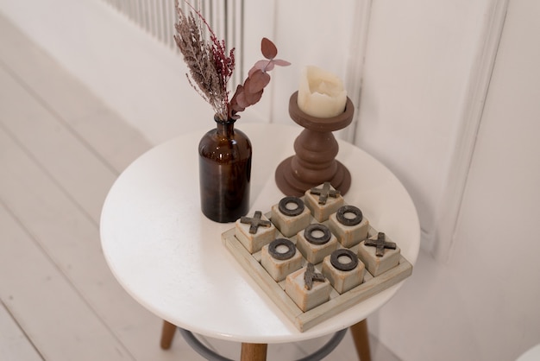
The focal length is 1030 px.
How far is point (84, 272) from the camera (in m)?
1.913
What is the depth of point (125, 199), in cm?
147.4
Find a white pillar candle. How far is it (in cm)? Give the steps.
Pixel: (321, 93)
Endpoints: (302, 69), (338, 114)
Size in pixels = √((338 − 302)² + (114 − 69)²) = 58 px
Physical size ≈ 8.0 cm
Depth = focal length × physical size ÷ size in pixels = 1030 × 8.0 ÷ 58 = 142.1 cm
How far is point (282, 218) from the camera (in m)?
1.376
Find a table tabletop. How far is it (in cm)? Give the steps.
Pixel: (198, 253)
Endpoints: (103, 248), (418, 224)
Size in pixels = √((418 − 103)² + (248 − 224)²) = 316 px
Physical size ≈ 43.4 cm
Depth = focal length × physical size ÷ size in pixels = 1030 × 43.4 ÷ 316 = 141.5 cm
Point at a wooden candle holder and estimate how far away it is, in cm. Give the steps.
Pixel: (314, 153)
Endpoints: (301, 195), (348, 97)
Size in pixels = √((348 − 301)² + (195 − 97)²) = 109 px
Physical size ≈ 15.4 cm
Depth = focal length × physical size ÷ size in pixels = 1030 × 15.4 ÷ 109 = 145.5 cm
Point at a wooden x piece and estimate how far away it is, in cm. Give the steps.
Pixel: (380, 244)
Endpoints: (365, 241), (395, 248)
Size in pixels = √((395 − 365)² + (248 − 241)²) = 31 px
Physical size ≈ 4.0 cm
Depth = focal length × physical size ÷ size in pixels = 1030 × 4.0 ÷ 31 = 132.9 cm
